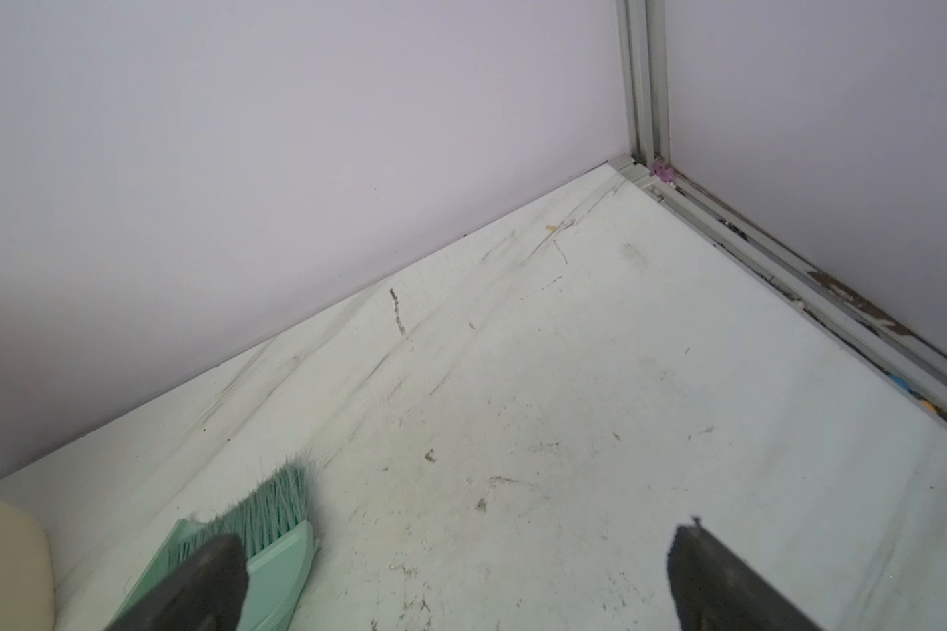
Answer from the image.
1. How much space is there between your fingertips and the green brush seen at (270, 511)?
30.5 centimetres
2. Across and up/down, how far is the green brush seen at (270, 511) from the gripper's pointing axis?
left 13.6 centimetres, down 20.6 centimetres
